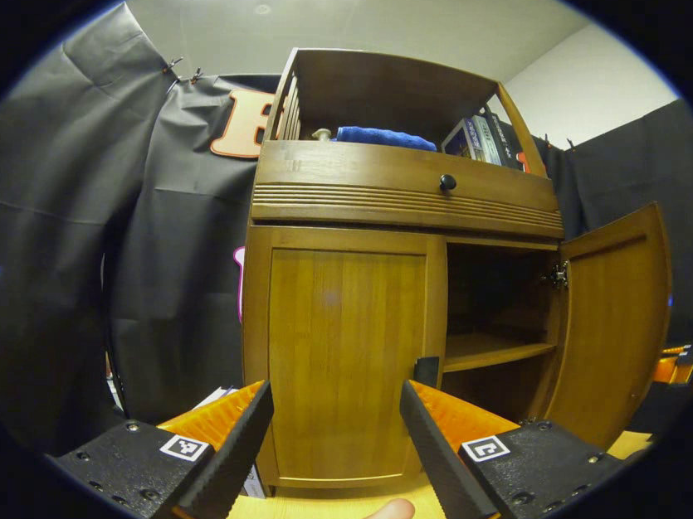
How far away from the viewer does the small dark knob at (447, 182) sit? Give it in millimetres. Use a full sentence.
The small dark knob at (447, 182) lies at roughly 339 mm from the camera.
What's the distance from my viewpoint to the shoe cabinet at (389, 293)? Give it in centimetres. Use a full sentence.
The z-distance from the camera to the shoe cabinet at (389, 293) is 32.7 cm.
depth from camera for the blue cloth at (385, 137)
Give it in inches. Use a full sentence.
Measured from the camera, the blue cloth at (385, 137) is 15.4 in away.
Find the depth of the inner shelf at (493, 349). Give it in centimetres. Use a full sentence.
The camera sees the inner shelf at (493, 349) at a depth of 39.1 cm.
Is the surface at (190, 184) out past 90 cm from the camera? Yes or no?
no
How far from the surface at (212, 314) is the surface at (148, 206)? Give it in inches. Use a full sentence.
Between the surface at (148, 206) and the surface at (212, 314), the distance is 14.2 in.
